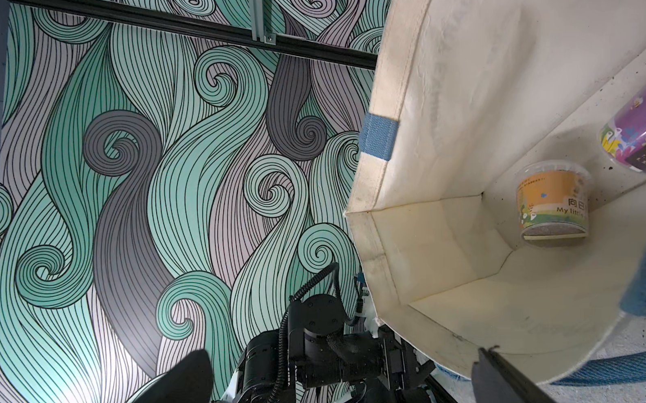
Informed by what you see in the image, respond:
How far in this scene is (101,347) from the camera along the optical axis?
2.242 ft

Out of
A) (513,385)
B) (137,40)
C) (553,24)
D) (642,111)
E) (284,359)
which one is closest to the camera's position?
(513,385)

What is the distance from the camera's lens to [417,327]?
24.2 cm

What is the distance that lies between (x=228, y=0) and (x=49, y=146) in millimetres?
548

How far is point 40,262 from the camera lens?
26.73 inches

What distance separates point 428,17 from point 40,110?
36.03 inches

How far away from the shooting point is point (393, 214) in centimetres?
32.5

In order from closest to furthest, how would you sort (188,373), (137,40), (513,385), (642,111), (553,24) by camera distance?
(513,385)
(188,373)
(642,111)
(553,24)
(137,40)

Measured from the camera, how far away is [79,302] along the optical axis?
68.5cm

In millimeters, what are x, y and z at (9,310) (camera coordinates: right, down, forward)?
(-724, 236, 662)

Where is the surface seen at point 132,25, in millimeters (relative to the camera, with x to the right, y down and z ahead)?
(-494, -425, 754)

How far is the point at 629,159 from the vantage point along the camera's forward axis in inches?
8.14

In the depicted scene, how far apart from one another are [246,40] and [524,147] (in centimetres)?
73.7

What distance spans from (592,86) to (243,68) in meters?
0.769

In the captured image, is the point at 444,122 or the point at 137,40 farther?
the point at 137,40

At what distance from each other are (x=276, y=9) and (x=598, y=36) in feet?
2.176

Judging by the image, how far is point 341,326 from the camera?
1.042 ft

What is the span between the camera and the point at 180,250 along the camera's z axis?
73.6 centimetres

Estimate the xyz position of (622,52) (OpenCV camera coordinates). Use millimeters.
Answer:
(268, -124, 236)

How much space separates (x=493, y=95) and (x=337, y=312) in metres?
0.283

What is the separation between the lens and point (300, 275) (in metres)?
0.797

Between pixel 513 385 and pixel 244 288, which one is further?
pixel 244 288

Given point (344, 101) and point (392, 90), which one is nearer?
point (392, 90)
